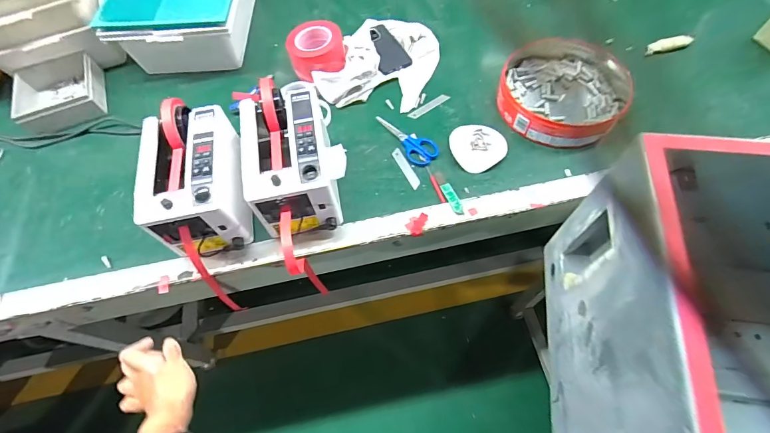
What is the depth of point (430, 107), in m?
0.81
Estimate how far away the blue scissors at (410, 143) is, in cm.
77.9
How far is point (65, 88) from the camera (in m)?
0.81
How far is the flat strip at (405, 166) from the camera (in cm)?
75.3
